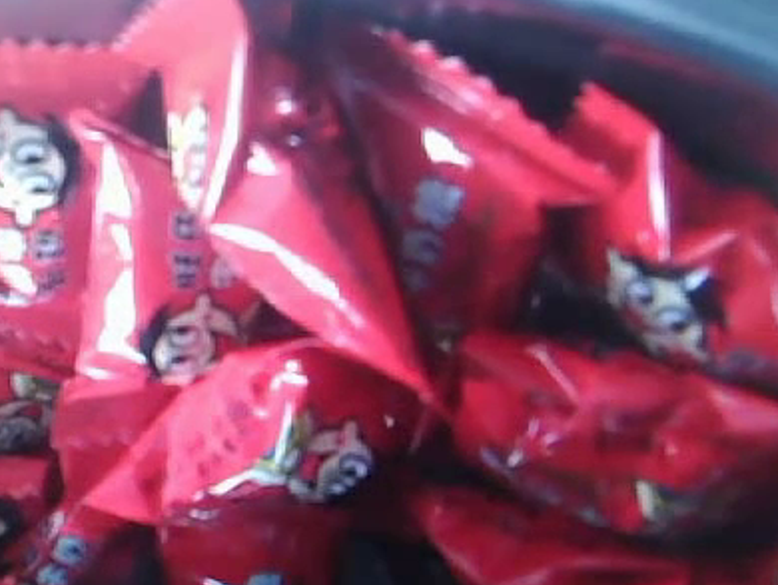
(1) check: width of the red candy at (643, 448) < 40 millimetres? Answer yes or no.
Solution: yes
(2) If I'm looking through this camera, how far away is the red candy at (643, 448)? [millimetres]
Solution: 92
